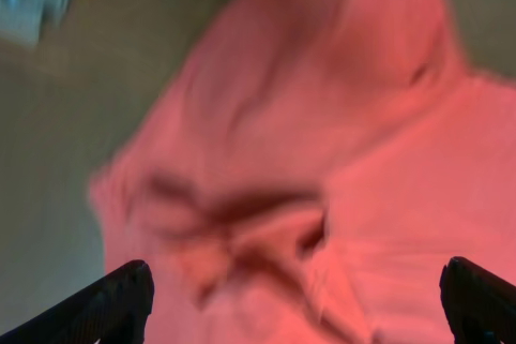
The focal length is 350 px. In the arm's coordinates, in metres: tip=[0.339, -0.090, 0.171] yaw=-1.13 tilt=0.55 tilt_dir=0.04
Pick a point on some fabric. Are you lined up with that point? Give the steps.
Fabric: at (336, 160)
Going straight down, the gripper lands at: (241, 207)
Error right in the picture ≈ 0.077 m
Error up in the picture ≈ 0.038 m
Picture right, in the arm's axes = (cos(yaw), sin(yaw)) = (cos(-1.13), sin(-1.13)) = (0.427, -0.904)
Picture up, in the arm's axes = (-sin(yaw), cos(yaw)) = (0.904, 0.427)
Move = error right × picture right + error up × picture up = 0.077 × (0.427, -0.904) + 0.038 × (0.904, 0.427) = (0.067, -0.053) m
Target = tip + move = (0.339, -0.090) + (0.067, -0.053) = (0.406, -0.143) m
Distance to move = √(0.067² + (-0.053)²) = 0.085 m
Lined up (within 0.02 m)? 0.085 ≥ 0.02, so no
